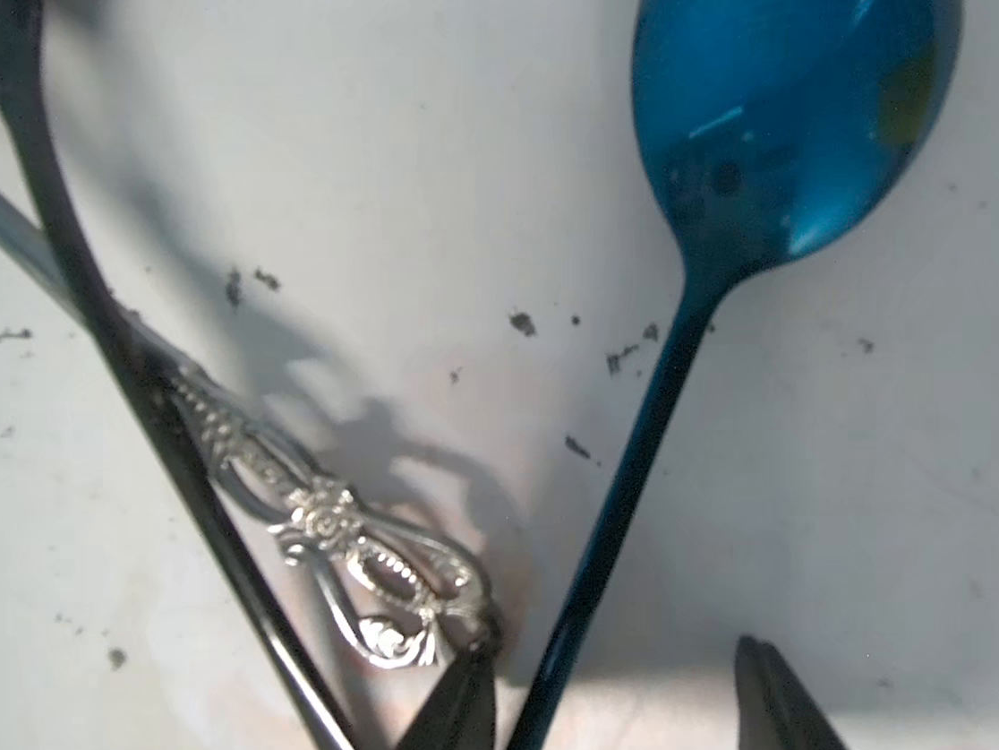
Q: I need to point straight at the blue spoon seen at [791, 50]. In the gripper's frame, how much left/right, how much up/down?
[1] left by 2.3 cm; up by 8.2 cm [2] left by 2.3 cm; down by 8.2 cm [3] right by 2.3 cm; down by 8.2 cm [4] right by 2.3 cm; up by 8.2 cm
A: 4
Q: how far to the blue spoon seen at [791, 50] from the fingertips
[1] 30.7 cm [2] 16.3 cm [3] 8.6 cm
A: 3
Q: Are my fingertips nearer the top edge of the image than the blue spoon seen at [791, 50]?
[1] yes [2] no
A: 2
